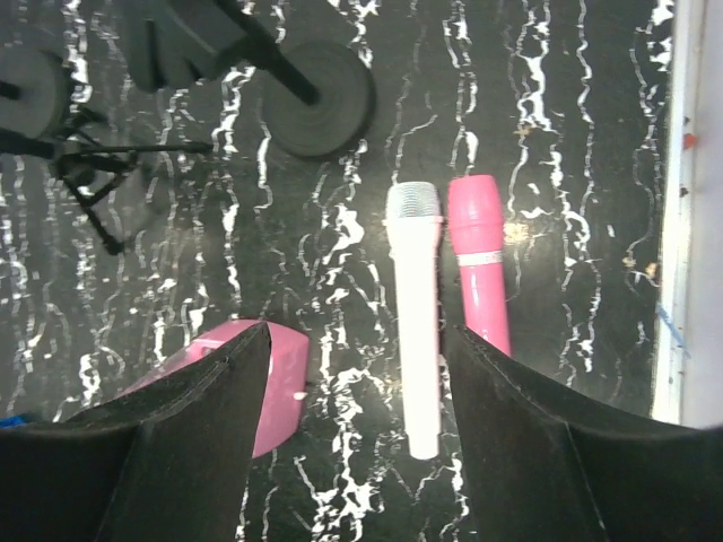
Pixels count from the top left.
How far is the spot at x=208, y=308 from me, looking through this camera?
46cm

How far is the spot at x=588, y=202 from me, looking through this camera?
36cm

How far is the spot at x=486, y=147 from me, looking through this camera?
38cm

